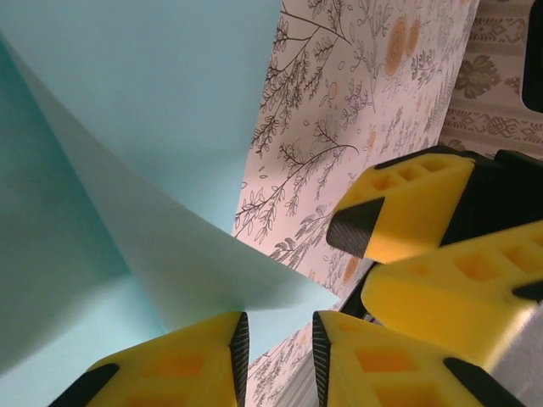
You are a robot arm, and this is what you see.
**If I drew a straight line from the desk at (356,102) to the spot at (62,225), how long would it be? Give it in centimetres. Write numbers in words.**
Eighteen centimetres.

**Looking at this photo, what's the depth of the spot at (495,217)? Give it in centimetres. Write numbers in words.**
Fourteen centimetres.

**what is distance between the spot at (36,150) and the spot at (464,345)
Give it in centimetres. Write numbers in words.**
Eleven centimetres.

